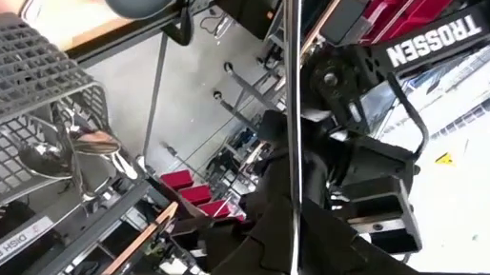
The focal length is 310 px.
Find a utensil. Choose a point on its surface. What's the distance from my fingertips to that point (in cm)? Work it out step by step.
Where the fingertips would meet: pixel (289, 206), depth ≈ 10.9 cm
Utensil: pixel (41, 158), depth ≈ 33.8 cm
Ahead = object depth − fingertip depth = 33.8 − 10.9 = 22.9 cm
Right of the fingertips ≈ -25.2 cm
Down from the fingertips ≈ -1.4 cm
Straight-line distance = √(ahead² + right² + down²) = √(22.9² + (-25.2)² + (-1.4)²) = 34.1 cm
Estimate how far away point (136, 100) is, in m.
2.584
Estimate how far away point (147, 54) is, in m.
2.245
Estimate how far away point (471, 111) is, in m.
3.584
